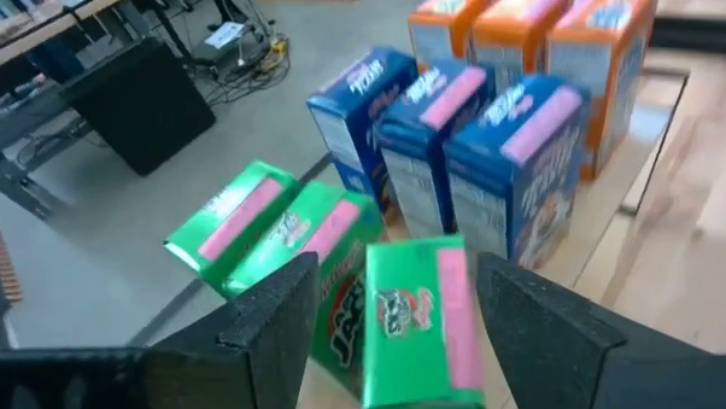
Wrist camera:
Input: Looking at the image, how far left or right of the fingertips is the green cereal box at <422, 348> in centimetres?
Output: 1.0 cm right
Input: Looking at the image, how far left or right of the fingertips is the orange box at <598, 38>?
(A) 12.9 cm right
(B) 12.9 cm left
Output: A
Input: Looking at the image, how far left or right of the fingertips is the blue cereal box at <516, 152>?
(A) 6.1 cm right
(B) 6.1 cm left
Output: A
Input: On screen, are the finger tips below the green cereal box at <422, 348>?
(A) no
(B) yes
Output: A
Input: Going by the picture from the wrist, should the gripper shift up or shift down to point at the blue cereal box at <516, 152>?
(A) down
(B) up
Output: B
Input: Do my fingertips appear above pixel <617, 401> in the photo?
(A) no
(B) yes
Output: B
